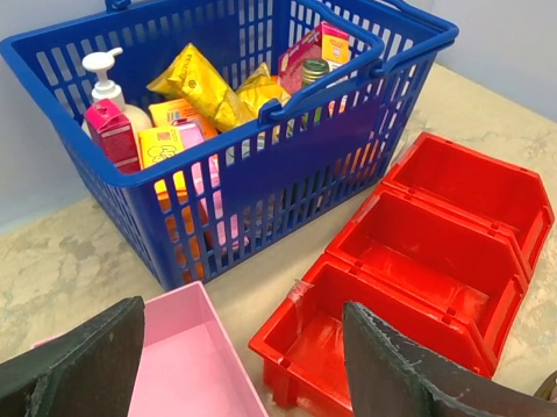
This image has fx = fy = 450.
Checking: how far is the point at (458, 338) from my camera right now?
37.3 centimeters

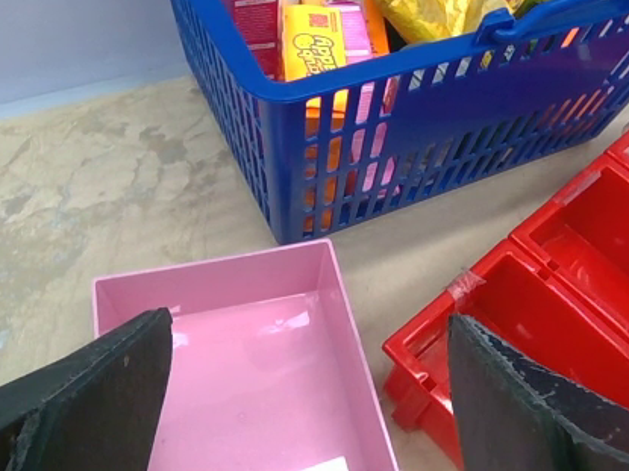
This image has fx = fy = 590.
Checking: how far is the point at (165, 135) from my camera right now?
51.8 centimeters

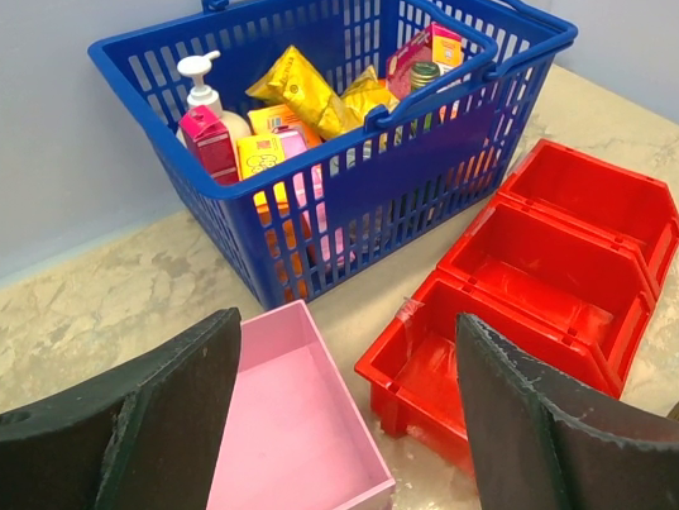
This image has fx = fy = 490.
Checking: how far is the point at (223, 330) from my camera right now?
13.2 centimeters

